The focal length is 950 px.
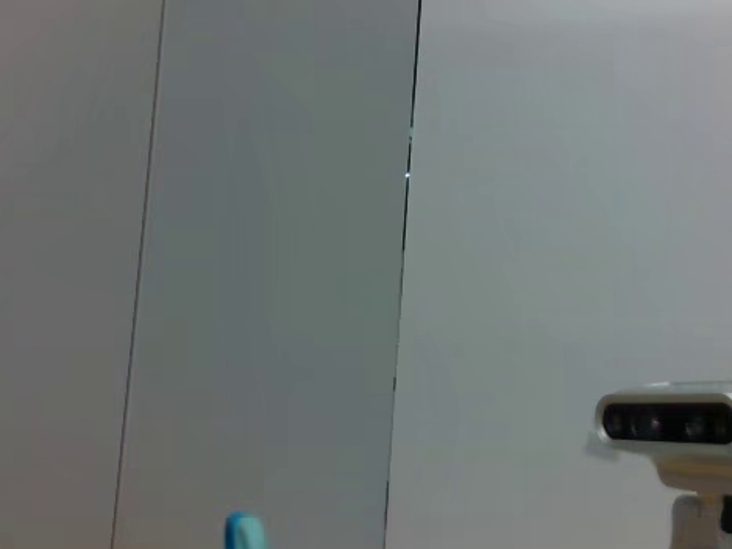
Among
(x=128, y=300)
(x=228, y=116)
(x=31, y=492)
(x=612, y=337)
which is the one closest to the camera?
(x=31, y=492)

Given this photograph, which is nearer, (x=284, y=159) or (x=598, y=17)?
(x=284, y=159)

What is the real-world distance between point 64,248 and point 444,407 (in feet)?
1.583

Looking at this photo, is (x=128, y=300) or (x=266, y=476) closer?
(x=128, y=300)

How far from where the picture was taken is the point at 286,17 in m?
0.747

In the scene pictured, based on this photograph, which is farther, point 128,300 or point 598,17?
point 598,17

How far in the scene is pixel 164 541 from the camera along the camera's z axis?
0.607 m

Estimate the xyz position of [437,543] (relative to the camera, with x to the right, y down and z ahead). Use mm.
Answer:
(67, 254, 898)

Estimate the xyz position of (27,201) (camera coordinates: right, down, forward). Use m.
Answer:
(-0.180, -0.039, 0.499)

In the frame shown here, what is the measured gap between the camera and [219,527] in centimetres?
66.1

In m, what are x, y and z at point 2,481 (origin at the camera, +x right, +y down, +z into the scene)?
(-0.188, 0.107, 0.482)

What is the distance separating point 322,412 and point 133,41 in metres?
0.360

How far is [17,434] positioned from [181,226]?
0.611 ft

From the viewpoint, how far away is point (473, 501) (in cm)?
89.1

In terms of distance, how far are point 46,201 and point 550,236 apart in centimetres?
51.8

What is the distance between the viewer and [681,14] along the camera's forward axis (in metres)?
0.879

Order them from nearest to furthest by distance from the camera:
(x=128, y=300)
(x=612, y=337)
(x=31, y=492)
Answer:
(x=31, y=492), (x=128, y=300), (x=612, y=337)

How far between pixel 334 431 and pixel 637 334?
27.9 centimetres

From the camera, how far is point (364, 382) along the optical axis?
877 mm

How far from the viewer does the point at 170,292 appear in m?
0.613

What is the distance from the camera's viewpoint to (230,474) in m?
0.676

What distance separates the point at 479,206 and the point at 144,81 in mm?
424

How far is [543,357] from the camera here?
885mm
